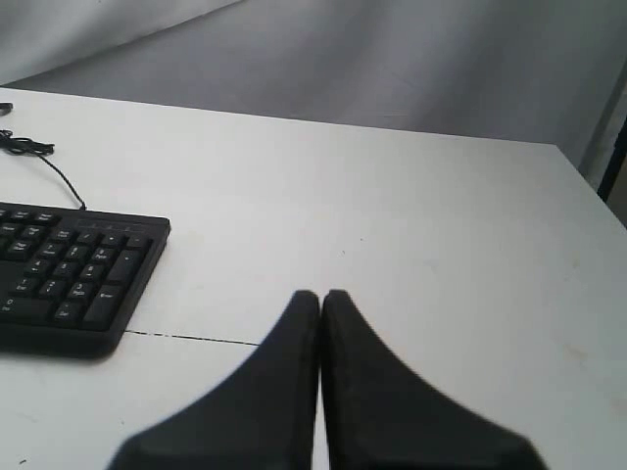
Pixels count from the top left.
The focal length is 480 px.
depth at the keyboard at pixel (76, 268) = 35.7 centimeters
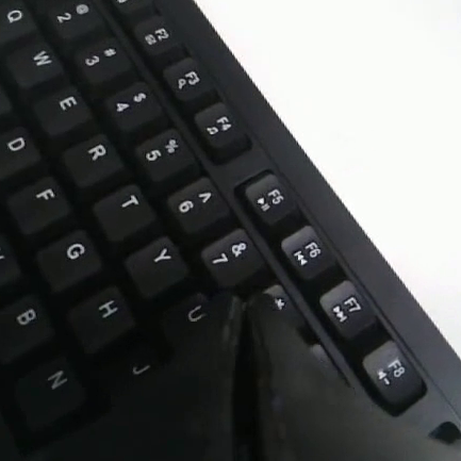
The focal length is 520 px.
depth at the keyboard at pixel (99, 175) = 15.3 centimeters
